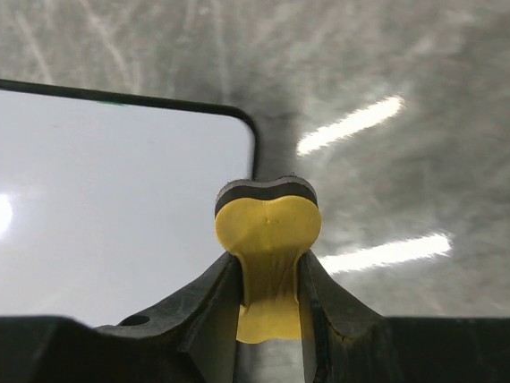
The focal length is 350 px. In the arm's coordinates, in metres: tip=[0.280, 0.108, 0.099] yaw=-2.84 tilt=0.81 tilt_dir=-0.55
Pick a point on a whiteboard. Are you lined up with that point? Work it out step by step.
Whiteboard: pixel (103, 188)
Where the gripper would land if lowered vertically: (357, 208)
Offset right in the image ≈ -0.136 m
Offset up in the image ≈ 0.012 m
Image right, in the arm's axes = (cos(yaw), sin(yaw)) = (cos(-2.84), sin(-2.84)) = (-0.955, -0.297)
Image up, in the arm's axes = (-sin(yaw), cos(yaw)) = (0.297, -0.955)
Move = offset right · image right + offset up · image up = -0.136 · (-0.955, -0.297) + 0.012 · (0.297, -0.955) = (0.133, 0.029) m
Target = tip + move = (0.280, 0.108) + (0.133, 0.029) = (0.413, 0.137) m
Distance to move = √(0.133² + 0.029²) = 0.136 m
Lined up (within 0.02 m)? 0.136 ≥ 0.02, so no
